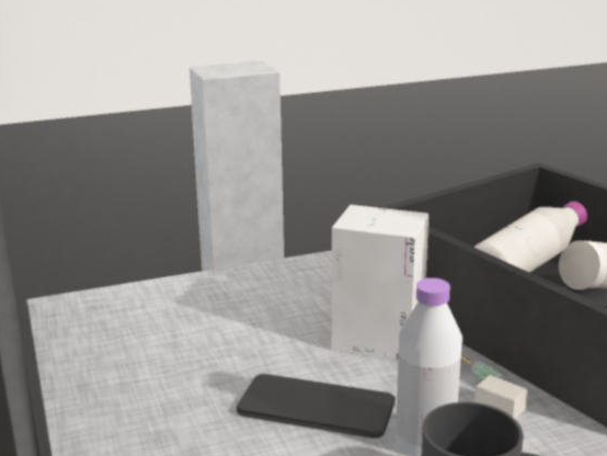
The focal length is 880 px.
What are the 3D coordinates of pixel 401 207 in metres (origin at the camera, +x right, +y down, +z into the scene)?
(0.124, -0.026, 1.122)

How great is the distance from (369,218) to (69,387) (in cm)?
38.0

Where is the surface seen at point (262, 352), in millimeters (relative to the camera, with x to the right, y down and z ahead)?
(-48, 145, 1027)

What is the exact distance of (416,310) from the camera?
80.5 cm

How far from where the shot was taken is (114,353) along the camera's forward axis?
1.028m

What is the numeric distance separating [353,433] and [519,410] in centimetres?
17.5

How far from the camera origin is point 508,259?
101.8 cm

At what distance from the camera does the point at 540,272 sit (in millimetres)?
1209

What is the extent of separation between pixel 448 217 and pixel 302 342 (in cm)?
27.9

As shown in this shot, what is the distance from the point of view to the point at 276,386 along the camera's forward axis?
0.946 metres

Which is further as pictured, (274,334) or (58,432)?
(274,334)

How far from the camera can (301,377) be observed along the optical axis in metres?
0.976

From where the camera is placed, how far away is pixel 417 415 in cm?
82.4

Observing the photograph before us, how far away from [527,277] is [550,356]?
86 mm

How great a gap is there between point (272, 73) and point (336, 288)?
1.952 meters

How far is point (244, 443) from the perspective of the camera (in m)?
0.867

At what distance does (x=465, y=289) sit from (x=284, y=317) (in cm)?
23.2

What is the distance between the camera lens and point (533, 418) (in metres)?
0.902

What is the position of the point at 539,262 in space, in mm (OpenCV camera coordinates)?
(280, 41, 1049)
